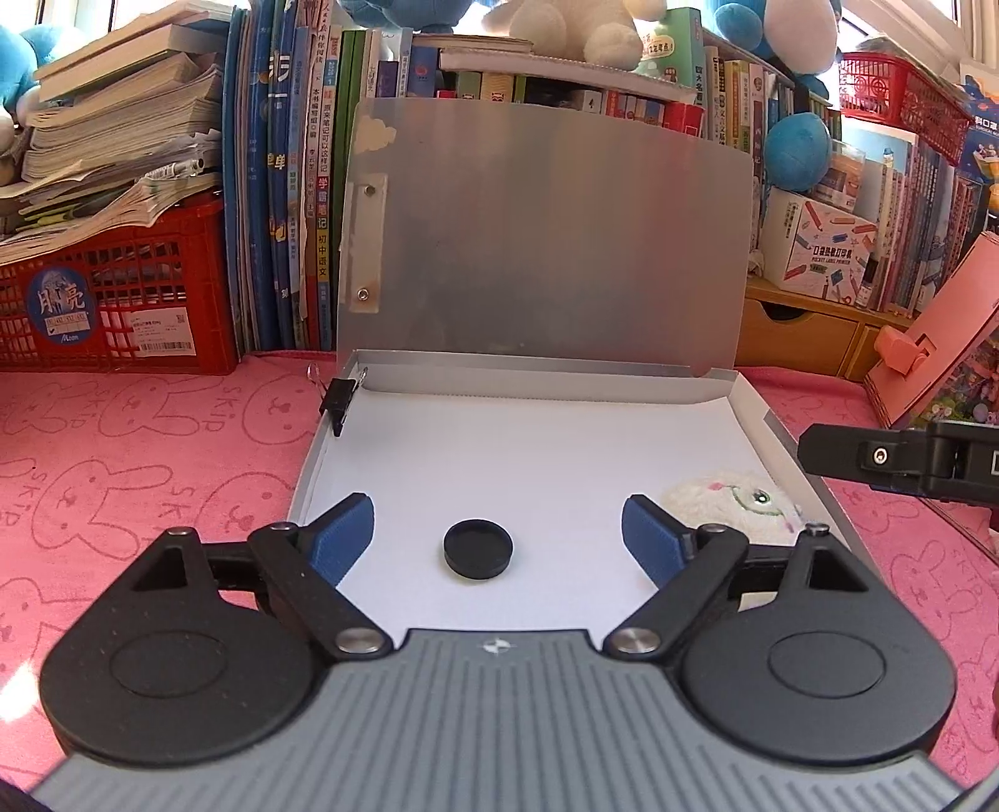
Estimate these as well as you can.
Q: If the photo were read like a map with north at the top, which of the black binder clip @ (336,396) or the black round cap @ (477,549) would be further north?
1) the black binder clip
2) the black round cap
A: 1
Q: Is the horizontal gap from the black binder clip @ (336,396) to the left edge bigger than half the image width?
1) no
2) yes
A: 1
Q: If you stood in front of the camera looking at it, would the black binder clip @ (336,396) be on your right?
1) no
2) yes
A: 2
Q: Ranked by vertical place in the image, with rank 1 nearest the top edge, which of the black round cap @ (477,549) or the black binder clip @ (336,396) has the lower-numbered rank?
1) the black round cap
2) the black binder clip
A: 2
